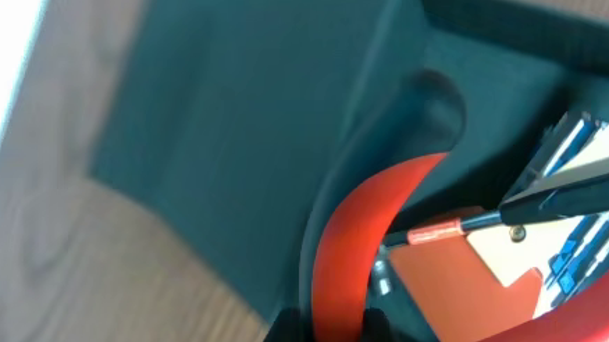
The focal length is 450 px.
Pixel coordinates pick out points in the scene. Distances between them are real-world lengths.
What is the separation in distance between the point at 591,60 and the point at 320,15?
15.4 centimetres

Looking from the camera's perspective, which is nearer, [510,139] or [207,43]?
[510,139]

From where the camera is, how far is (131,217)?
15.16 inches

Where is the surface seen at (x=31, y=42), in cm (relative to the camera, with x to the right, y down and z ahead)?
(-25.7, -12.2, 44.5)

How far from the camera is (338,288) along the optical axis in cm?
7.9

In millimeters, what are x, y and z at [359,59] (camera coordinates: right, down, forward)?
(29, -57, 231)

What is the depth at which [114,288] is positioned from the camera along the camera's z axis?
1.269ft

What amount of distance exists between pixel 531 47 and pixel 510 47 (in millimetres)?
18

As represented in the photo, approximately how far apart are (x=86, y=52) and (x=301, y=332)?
1.349ft

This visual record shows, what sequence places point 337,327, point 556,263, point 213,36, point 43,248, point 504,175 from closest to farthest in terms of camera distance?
point 337,327, point 556,263, point 504,175, point 213,36, point 43,248

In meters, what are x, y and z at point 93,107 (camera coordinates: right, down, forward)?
(-0.183, -0.055, 0.409)

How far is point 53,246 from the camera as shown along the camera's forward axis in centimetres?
41.7

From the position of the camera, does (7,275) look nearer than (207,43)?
No

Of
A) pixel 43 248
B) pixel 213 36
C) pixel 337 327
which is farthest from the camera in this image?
pixel 43 248

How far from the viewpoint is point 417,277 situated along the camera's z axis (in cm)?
25.9

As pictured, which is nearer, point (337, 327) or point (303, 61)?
point (337, 327)

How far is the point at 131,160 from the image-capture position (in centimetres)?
38.8

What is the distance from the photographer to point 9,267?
0.437 m

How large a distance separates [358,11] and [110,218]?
0.277m

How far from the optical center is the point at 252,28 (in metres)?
0.313

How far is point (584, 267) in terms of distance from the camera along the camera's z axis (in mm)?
210

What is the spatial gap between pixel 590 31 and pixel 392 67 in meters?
0.100

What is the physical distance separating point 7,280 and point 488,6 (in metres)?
0.464
